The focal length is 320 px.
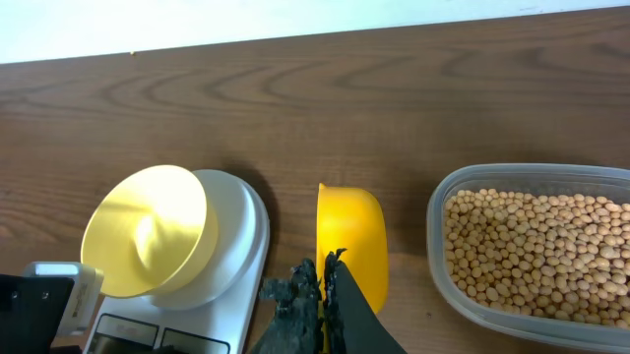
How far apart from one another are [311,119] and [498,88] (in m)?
0.22

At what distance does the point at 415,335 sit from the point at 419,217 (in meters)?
0.10

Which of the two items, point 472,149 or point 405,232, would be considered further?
point 472,149

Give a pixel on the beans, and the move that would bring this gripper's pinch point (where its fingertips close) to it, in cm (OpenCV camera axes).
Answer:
(533, 250), offset (15.8, 1.9, 13.0)

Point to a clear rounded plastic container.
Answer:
[444, 212]

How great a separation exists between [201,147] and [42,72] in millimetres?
446

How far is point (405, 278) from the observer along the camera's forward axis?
0.937ft

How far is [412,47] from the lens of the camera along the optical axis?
1.412 ft

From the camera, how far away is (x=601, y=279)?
0.21 m

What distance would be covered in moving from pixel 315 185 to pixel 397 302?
0.14 metres

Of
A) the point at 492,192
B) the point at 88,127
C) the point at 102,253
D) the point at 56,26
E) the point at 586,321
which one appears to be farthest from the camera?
the point at 56,26

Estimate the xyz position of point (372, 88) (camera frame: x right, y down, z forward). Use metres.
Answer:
(0.078, -0.112, 0.409)

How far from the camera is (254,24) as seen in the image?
1.599ft

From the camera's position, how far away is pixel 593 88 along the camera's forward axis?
13.58 inches

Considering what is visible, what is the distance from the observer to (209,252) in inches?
10.92

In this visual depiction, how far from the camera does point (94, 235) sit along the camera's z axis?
0.29 m

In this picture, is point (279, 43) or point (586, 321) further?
point (279, 43)

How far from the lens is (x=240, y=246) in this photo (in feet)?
0.97

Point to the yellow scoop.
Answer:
(351,241)

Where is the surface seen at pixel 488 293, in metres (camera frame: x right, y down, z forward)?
(0.119, 0.080, 0.214)

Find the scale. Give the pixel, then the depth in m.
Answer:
(241, 245), 0.295 m
